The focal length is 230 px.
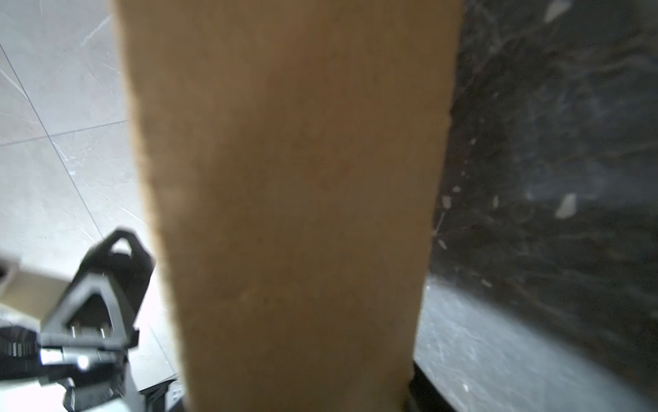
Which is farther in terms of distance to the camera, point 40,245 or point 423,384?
point 40,245

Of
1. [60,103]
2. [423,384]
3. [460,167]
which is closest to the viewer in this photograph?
[423,384]

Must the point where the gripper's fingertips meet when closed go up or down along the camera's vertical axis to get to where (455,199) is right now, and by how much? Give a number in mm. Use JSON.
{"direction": "up", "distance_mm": 53}

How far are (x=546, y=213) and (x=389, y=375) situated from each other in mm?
66

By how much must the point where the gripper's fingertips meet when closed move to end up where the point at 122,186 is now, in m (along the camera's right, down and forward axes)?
(-0.508, -0.099, 0.520)

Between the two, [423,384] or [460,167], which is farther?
[460,167]

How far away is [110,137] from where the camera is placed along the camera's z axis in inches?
23.11

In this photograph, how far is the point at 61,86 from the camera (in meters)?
0.536

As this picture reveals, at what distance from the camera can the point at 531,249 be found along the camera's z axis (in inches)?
2.88

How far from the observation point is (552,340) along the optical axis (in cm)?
7.5

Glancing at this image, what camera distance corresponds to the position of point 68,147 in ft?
1.837

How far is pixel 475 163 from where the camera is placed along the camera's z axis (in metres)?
0.081

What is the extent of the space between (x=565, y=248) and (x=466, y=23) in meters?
0.068

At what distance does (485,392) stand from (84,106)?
2.745 ft

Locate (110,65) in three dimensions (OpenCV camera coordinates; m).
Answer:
(-0.496, -0.321, 0.563)

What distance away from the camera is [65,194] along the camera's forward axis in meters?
0.573

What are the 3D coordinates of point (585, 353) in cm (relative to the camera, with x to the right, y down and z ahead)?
(8.1, 4.1, 6.9)

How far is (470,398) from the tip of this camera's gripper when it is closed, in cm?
9.7

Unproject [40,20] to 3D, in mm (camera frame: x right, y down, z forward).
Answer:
(-599, -382, 506)

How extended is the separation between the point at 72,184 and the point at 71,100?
0.188 m

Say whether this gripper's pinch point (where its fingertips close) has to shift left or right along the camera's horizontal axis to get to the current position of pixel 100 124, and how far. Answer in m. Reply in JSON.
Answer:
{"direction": "left", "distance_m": 0.530}

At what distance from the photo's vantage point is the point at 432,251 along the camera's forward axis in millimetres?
113

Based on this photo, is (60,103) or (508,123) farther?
(60,103)

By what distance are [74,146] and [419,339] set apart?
2.635 ft

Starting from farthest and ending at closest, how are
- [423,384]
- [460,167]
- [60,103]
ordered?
1. [60,103]
2. [460,167]
3. [423,384]

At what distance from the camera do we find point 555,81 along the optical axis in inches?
2.25
